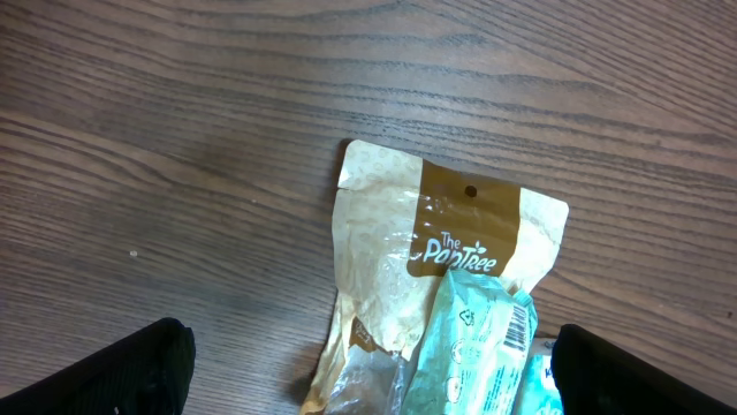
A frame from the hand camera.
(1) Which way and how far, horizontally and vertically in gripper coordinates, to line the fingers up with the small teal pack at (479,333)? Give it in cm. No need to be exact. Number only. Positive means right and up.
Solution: (6, -8)
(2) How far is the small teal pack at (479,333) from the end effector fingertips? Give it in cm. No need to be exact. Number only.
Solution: 13
